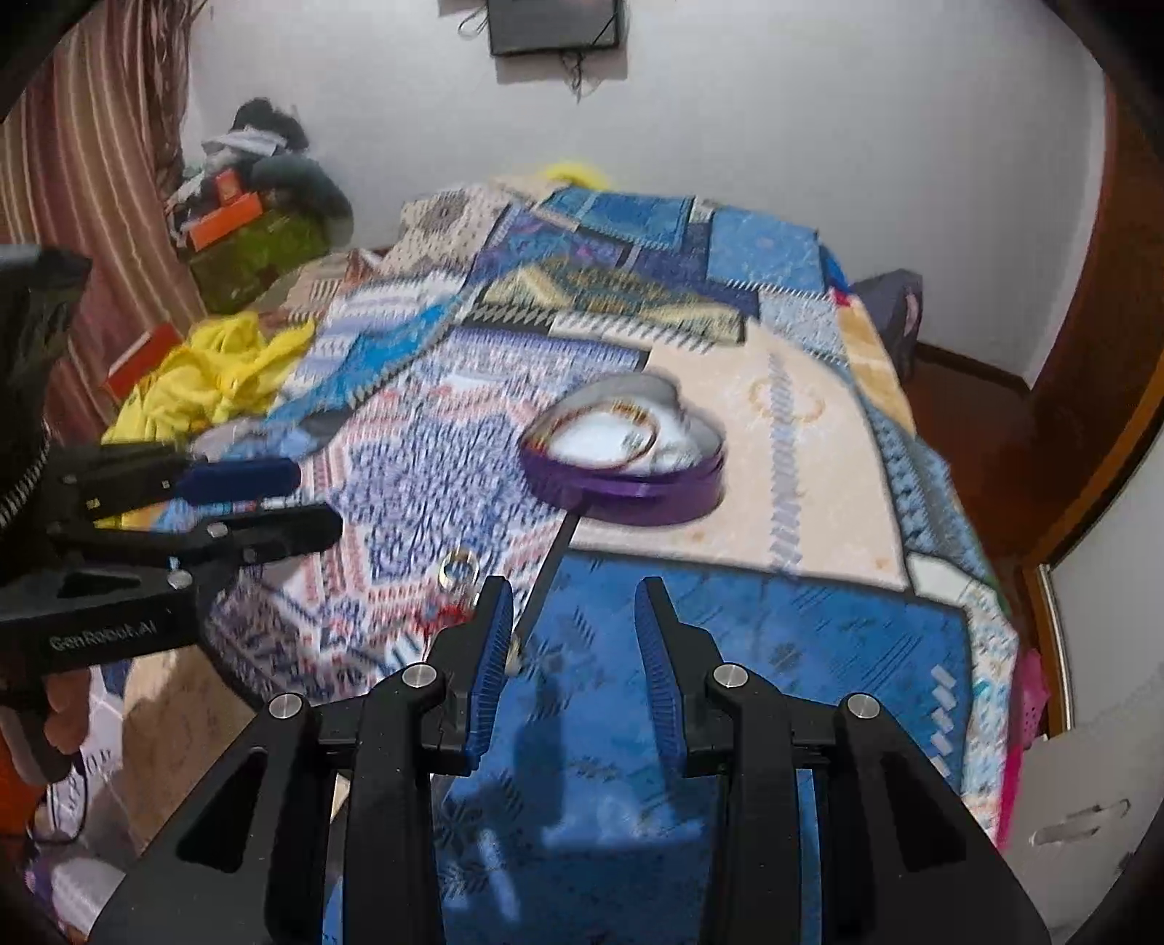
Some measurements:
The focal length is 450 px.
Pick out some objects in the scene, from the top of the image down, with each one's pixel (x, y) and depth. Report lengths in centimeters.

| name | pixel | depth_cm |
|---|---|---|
| yellow cloth | [577, 174] | 122.0 |
| yellow cloth | [225, 369] | 52.0 |
| purple heart-shaped box | [690, 493] | 19.8 |
| small ring | [447, 582] | 20.2 |

